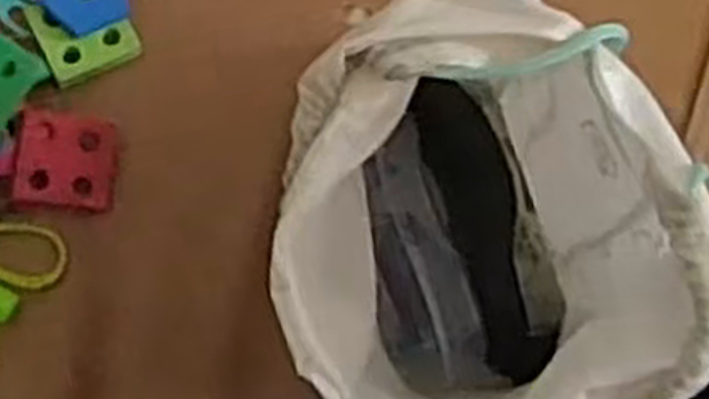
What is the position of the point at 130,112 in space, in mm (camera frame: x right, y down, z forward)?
(-126, -49, 692)

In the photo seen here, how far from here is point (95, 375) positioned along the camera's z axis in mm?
661

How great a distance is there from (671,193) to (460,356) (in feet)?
0.718

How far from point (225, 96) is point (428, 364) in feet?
0.654

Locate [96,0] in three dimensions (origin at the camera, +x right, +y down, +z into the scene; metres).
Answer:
(-0.147, -0.113, 0.699)

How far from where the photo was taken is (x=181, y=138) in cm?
69.4

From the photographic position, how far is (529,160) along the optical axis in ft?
2.000

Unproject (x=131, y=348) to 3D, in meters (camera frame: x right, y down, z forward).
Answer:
(-0.120, 0.080, 0.669)

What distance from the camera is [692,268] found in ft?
1.400

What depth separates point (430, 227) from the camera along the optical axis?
0.642 metres

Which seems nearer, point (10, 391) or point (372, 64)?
point (372, 64)

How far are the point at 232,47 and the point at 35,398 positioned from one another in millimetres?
224

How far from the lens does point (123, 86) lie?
69.5 cm

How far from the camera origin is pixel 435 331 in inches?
24.09

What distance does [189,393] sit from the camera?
0.670 meters

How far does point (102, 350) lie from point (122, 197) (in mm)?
84

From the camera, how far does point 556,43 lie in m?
0.474

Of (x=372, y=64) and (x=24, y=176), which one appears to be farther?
(x=24, y=176)

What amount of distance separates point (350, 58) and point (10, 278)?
10.96 inches

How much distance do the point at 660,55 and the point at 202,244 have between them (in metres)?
0.285
